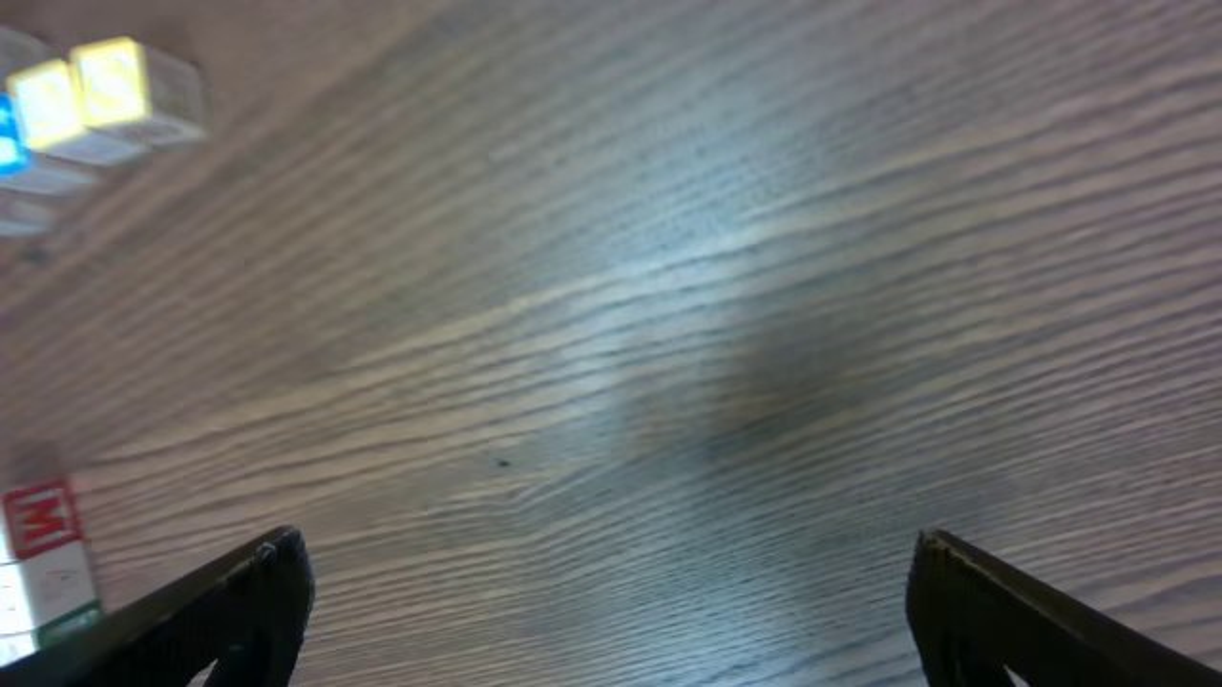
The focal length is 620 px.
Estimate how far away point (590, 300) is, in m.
0.242
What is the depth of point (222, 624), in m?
0.075
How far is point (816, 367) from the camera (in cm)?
22.7
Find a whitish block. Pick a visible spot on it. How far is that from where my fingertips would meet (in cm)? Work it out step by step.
Where the fingertips would meet: pixel (604, 568), depth ~ 9.5 cm
Whitish block: pixel (142, 86), depth ~ 23.9 cm
Forward = object depth - fingertip depth = 23.9 - 9.5 = 14.4 cm
Right of the fingertips ~ -18.1 cm
Down from the fingertips ~ -13.4 cm
Distance = sqrt(forward**2 + right**2 + down**2) = sqrt(14.4**2 + (-18.1)**2 + (-13.4)**2) = 26.7 cm
